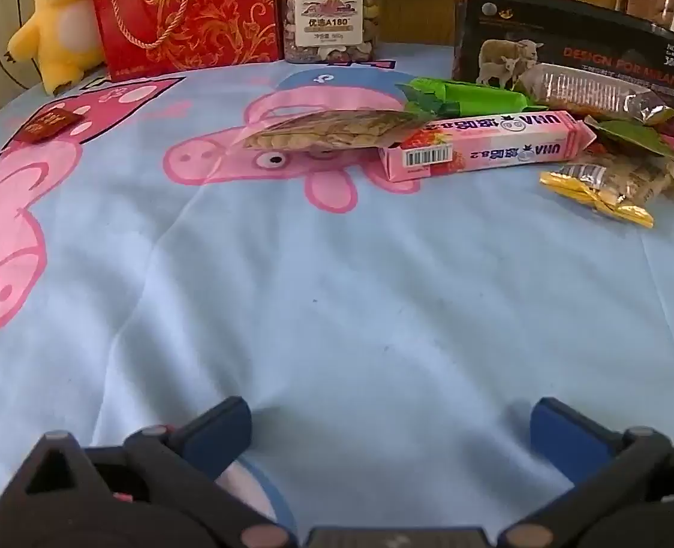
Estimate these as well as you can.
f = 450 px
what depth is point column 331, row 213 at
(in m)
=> Maybe 0.22 m.
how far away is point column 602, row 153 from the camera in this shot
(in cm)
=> It's roughly 22 cm from the lens.
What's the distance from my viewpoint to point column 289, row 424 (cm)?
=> That's 14 cm.
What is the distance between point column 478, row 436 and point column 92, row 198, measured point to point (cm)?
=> About 25 cm.
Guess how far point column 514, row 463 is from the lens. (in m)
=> I'd say 0.13 m.
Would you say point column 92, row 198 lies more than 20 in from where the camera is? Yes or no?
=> no
